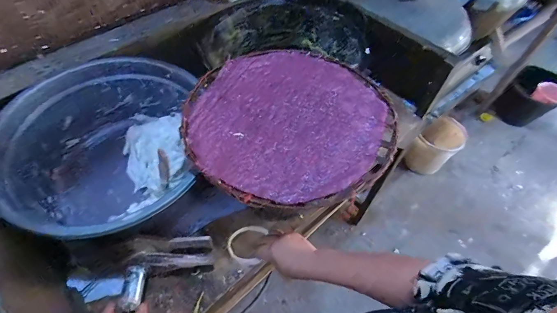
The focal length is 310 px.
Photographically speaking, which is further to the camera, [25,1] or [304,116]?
[25,1]

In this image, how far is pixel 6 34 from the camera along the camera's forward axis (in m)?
0.717

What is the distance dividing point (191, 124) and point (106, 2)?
1.831 ft

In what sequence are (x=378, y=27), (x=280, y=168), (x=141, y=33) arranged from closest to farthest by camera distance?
1. (x=280, y=168)
2. (x=378, y=27)
3. (x=141, y=33)

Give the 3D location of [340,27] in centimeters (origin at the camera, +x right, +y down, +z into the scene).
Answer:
(17.2, -36.1, 86.3)

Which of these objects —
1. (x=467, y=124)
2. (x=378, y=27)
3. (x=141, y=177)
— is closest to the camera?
(x=141, y=177)

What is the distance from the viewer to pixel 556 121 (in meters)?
1.604

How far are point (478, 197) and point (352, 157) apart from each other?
1341 mm

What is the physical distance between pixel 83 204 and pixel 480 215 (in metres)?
1.623

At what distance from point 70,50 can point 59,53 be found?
0.030 m

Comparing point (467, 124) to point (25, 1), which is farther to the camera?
point (467, 124)

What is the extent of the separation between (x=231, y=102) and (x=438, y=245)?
1.283 m

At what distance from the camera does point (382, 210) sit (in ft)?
4.735

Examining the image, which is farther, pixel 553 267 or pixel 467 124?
pixel 467 124

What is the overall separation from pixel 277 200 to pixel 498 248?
4.733ft

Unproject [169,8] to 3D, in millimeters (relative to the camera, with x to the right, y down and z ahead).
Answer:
(-340, -462, 952)

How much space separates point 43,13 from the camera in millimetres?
738

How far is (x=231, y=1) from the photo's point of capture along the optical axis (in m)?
0.996

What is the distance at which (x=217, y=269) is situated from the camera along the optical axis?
0.627 m

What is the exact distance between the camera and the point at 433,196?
1.543 m

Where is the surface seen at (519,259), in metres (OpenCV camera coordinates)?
(1.087, 0.462, 1.417)

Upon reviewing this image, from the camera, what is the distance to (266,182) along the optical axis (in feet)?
1.612

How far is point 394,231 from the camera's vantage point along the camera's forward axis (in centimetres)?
146.2
